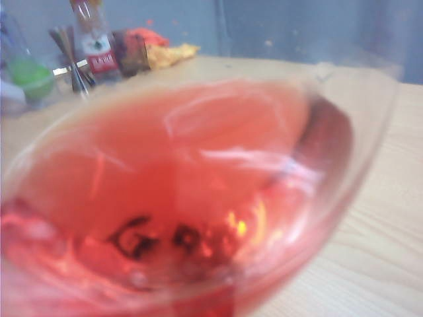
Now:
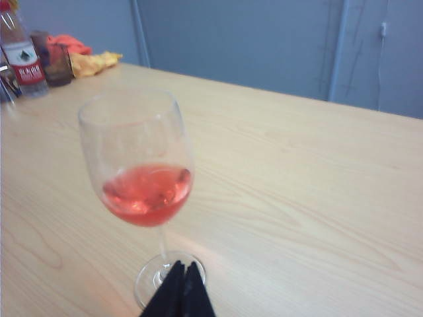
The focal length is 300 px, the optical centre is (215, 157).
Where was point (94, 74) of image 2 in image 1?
[170, 65]
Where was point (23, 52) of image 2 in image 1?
[97, 42]
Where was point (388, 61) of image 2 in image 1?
out of view
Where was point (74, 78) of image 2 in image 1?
[149, 69]
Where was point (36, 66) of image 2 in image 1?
[108, 55]
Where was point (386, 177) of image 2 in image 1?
out of view
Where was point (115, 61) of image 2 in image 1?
[193, 53]
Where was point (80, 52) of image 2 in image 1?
[158, 44]
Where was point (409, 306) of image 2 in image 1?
out of view
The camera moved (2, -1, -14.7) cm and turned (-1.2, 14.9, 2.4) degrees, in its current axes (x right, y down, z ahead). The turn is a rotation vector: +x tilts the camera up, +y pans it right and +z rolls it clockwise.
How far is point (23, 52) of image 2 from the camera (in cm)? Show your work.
Match in image 1: (97, 42)
Lens distortion: small
Corrected for the turn = (97, 42) rotated by (1.2, -14.9, -2.4) degrees = (-14, 23)
Parallax in x = -14 − 23 = -37 px
Pixels from centre = -14 − 215 = -229 px
Depth = (focal length × move right − pixels from centre × move ahead) / parallax = (300 × 2 − (-229) × (-14.7)) / (-37) = (600 − 3366.3) / (-37) = -2766.3 / (-37) = 74.8 cm
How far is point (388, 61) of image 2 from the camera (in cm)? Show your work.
Match in image 1: out of view, so can't triangulate
Estimated depth ≈ 166.6 cm
